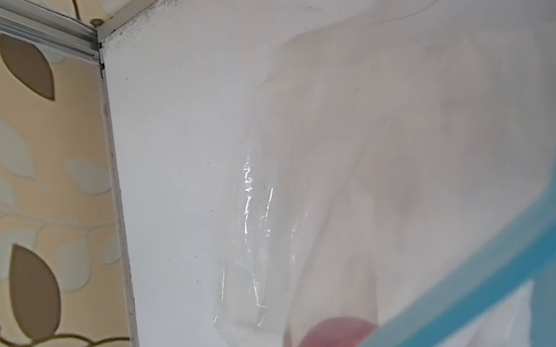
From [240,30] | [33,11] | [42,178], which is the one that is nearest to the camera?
[240,30]

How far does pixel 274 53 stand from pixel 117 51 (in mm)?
259

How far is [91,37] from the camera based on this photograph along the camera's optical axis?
1.875ft

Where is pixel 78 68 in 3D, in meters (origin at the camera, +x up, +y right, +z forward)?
(0.131, -0.273, 0.547)

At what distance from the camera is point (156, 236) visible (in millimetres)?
486

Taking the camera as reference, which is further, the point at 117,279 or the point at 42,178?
the point at 117,279

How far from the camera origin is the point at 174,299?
0.462 metres

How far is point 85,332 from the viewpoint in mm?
479

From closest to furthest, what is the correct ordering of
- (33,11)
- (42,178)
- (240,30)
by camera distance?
(240,30) → (42,178) → (33,11)

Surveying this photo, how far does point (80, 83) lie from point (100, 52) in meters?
0.054

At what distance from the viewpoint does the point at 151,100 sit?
0.502 metres

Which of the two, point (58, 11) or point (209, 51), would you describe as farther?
point (58, 11)

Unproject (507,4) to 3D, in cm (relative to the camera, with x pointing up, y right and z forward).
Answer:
(11.3, 16.6, 29.7)

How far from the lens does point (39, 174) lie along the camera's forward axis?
472mm

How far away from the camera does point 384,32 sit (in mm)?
344

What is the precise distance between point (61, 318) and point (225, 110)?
306 mm

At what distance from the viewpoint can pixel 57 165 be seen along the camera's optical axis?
1.618 feet

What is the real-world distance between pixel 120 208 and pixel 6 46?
221 mm

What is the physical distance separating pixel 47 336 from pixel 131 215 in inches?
6.43

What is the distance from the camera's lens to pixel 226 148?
43.1 centimetres

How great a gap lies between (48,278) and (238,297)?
23.5 centimetres

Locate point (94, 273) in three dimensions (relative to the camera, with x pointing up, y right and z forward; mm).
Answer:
(-125, -241, 506)
